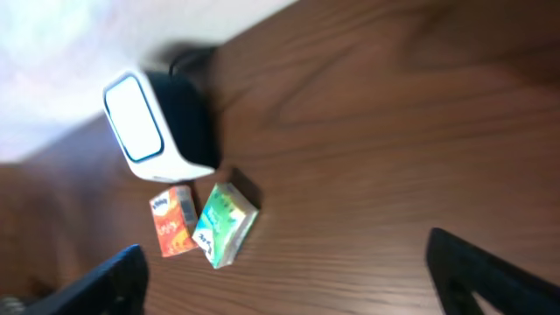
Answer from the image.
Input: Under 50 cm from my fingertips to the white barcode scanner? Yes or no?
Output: yes
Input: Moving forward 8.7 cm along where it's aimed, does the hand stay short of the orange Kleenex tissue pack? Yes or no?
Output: yes
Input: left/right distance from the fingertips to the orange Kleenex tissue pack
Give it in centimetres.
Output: 12.3 cm to the left
